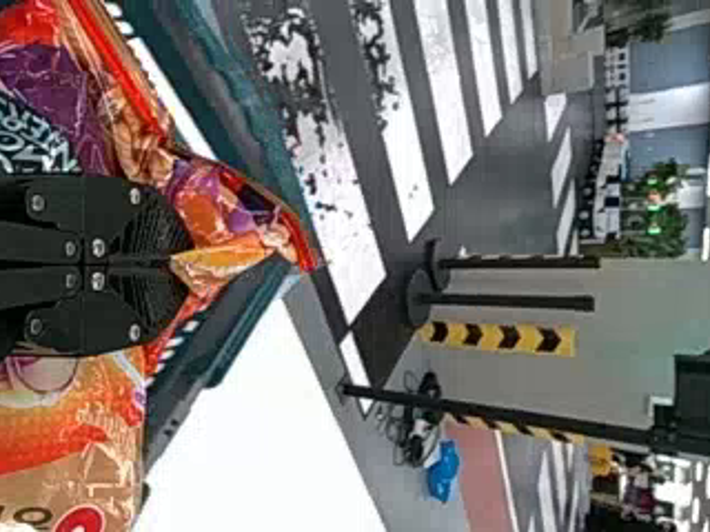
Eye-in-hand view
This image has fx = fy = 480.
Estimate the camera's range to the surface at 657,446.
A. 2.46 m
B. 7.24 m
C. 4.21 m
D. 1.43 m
D. 1.43 m
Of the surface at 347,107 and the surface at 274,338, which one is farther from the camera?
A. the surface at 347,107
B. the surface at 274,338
A. the surface at 347,107
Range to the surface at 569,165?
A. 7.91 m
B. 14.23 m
A. 7.91 m
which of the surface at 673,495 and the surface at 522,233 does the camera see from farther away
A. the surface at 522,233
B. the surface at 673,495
B. the surface at 673,495
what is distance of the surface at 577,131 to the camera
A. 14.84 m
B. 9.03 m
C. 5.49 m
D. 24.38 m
B. 9.03 m
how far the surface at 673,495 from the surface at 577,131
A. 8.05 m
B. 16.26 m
A. 8.05 m
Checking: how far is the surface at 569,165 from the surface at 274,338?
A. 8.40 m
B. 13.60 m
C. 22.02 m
A. 8.40 m
